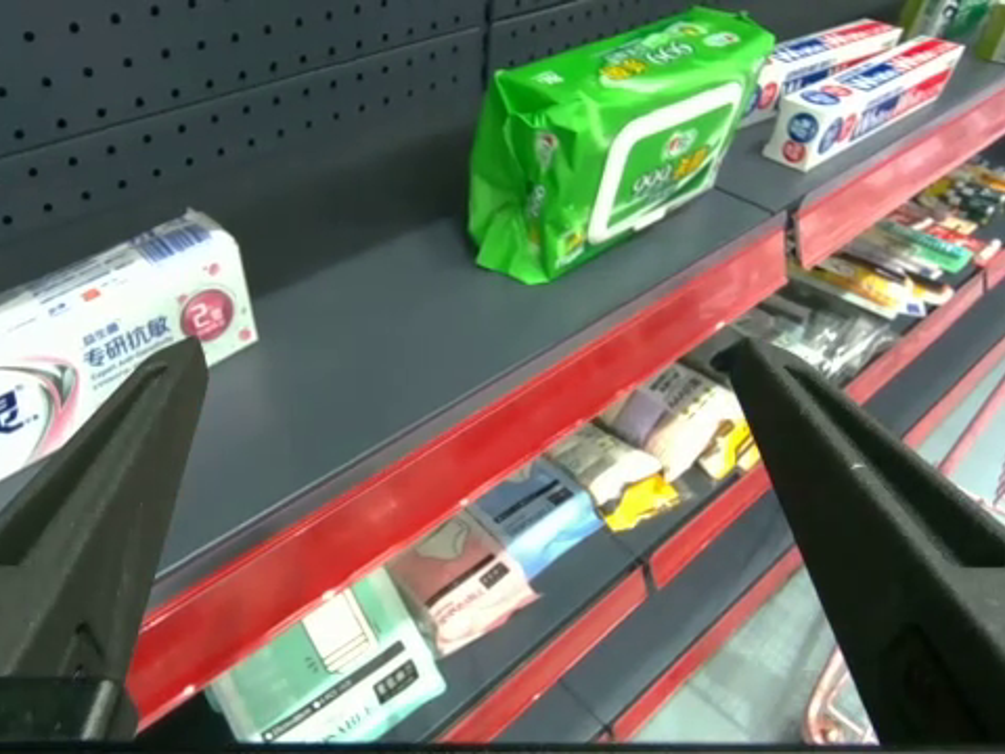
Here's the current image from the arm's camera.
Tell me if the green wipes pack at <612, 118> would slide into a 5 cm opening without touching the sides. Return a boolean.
false

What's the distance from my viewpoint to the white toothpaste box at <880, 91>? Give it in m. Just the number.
0.499

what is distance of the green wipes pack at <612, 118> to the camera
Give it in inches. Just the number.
13.2

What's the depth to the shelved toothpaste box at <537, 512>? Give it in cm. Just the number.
73.6

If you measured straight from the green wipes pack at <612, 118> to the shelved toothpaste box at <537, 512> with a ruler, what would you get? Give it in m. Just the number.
0.481

